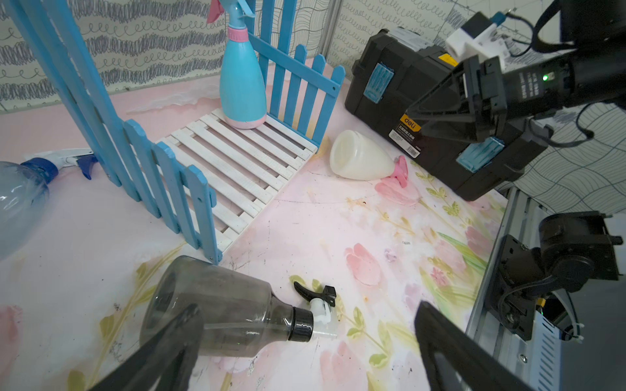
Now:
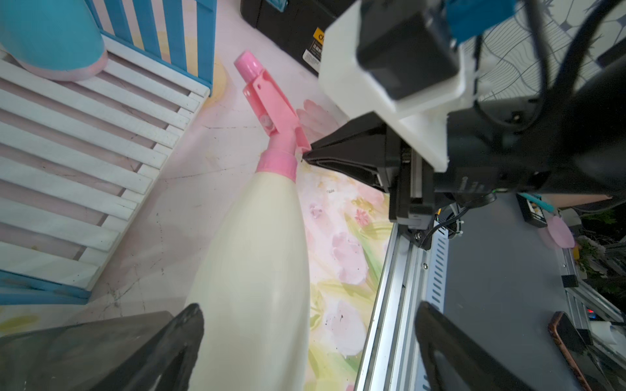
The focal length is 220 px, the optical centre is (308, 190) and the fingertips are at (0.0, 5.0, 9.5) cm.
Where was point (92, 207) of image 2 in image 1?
[236, 204]
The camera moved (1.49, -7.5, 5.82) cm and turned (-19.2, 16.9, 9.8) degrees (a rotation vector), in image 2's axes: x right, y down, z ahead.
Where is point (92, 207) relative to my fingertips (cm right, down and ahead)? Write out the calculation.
Match in image 1: (236, 204)
Lens distortion: small
Without the rotation = (236, 204) rotated by (19.2, -16.9, -9.8) degrees = (148, 146)
Parallax in y = 146 - 207 = -61 px
Pixels from centre = 146 - 190 = -44 px
Depth = (focal length * move down - pixels from centre * move ahead) / parallax = (220 * (-7.5) - (-44) * 5.82) / (-61) = (-1650 - (-256.08)) / (-61) = -1393.92 / (-61) = 22.9 cm
Right of the camera = (x - centre x) * depth / focal length = (92 - 308) * 22.9 / 220 = -22.5 cm
Down from the camera = (y - centre y) * depth / focal length = (207 - 190) * 22.9 / 220 = 1.8 cm
Offset = (right, down, depth) - fingertips = (-22.5, 1.8, 22.9) - (0.0, 5.0, 9.5) = (-22.5, -3.2, 13.4) cm
Between the fingers? no
